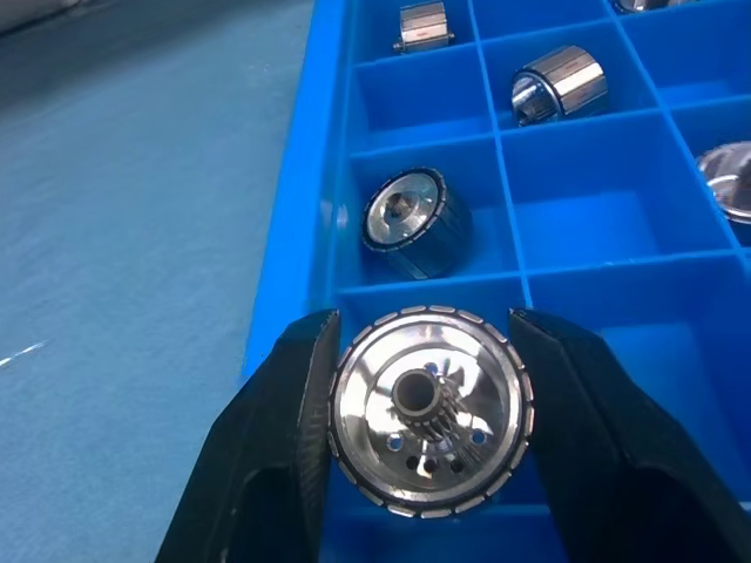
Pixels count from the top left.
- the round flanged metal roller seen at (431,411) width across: 38 mm
